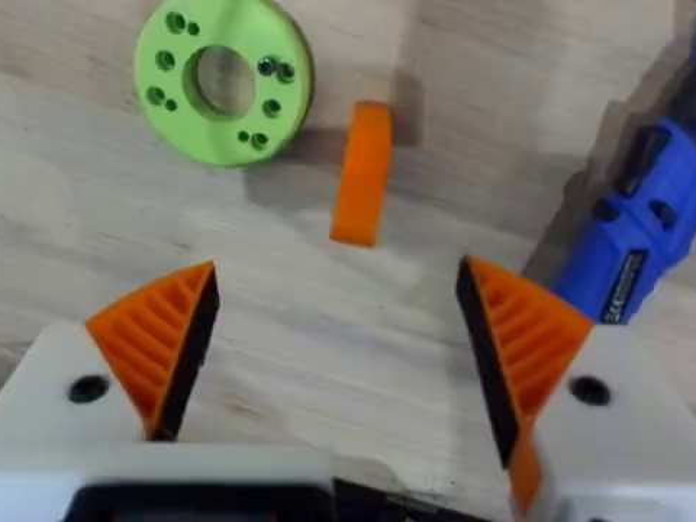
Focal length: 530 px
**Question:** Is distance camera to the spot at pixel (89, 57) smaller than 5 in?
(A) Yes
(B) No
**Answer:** B

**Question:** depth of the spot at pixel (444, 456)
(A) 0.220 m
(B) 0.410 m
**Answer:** B

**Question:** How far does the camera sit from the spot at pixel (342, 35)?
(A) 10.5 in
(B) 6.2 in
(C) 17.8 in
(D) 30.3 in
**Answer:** A

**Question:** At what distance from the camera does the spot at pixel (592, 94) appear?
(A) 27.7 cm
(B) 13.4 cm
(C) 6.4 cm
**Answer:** A

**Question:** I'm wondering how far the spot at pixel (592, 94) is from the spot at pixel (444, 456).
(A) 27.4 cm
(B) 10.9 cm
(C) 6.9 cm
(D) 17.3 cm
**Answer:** A

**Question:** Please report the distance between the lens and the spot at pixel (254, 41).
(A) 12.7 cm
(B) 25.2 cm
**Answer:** B

